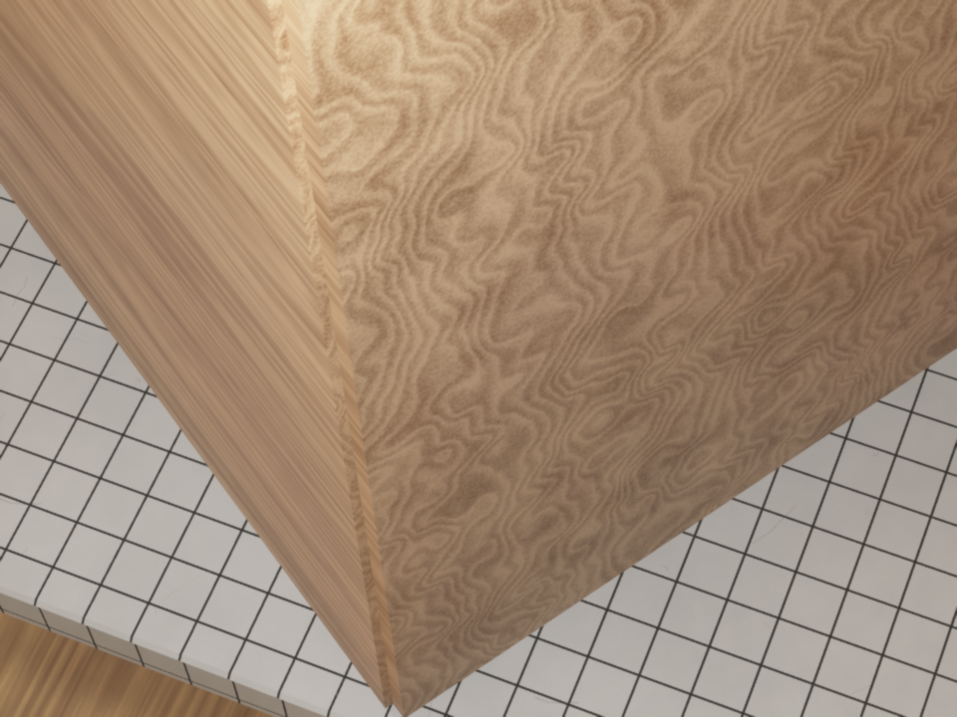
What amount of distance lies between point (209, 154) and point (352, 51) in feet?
0.390

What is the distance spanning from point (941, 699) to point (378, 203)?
1.293ft

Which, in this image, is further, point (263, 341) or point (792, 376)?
point (792, 376)

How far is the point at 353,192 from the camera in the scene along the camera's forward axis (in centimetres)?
60.4

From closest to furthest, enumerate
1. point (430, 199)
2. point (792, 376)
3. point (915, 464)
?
point (430, 199) < point (792, 376) < point (915, 464)

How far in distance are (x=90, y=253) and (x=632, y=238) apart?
28.6 cm

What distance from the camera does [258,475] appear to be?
877 mm

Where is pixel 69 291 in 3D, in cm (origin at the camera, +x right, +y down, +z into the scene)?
(-16.9, -2.8, 100.8)

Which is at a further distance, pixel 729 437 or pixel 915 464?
pixel 915 464

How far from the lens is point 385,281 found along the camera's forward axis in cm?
64.8

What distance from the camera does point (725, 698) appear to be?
915 millimetres

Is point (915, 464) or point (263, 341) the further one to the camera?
point (915, 464)

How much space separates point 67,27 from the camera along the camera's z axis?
0.738 metres

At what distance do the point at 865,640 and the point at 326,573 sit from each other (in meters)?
0.211

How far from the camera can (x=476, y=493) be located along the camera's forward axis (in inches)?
31.27

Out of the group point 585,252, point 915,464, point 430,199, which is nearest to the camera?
point 430,199

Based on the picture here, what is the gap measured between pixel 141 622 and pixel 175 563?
0.028m

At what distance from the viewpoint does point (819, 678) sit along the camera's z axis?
0.918 metres

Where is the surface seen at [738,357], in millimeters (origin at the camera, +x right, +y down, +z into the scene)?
(90, -1, 845)

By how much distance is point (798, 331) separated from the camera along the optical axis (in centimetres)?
86.2

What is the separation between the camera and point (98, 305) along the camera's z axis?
3.233 ft

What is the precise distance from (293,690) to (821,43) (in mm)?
351

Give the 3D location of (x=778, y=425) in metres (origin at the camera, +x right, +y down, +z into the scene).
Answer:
(0.113, 0.025, 0.923)
